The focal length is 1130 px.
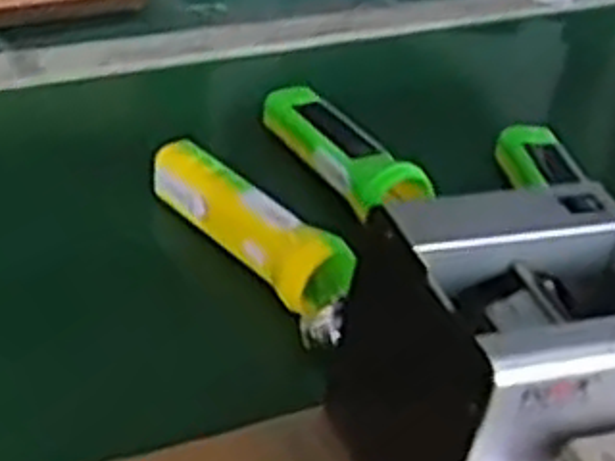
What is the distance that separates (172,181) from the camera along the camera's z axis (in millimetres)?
756

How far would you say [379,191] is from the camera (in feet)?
2.57

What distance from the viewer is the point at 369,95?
43.93 inches

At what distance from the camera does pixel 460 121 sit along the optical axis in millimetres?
1048

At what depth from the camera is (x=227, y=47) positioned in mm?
1030

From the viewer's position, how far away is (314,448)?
601mm

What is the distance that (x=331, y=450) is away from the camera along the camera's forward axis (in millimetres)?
596

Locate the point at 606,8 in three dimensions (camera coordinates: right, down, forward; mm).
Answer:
(270, -201, 1086)

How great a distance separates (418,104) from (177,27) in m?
0.24

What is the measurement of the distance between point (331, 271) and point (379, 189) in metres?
0.11

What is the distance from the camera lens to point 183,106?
102.6cm

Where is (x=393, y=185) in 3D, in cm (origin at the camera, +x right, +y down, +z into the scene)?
(5.7, -3.0, 77.5)

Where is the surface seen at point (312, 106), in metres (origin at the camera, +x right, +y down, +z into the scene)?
(0.003, -0.092, 0.862)

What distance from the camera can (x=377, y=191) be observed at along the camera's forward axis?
78.3 centimetres

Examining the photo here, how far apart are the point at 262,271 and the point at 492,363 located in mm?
269

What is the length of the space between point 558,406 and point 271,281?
258mm
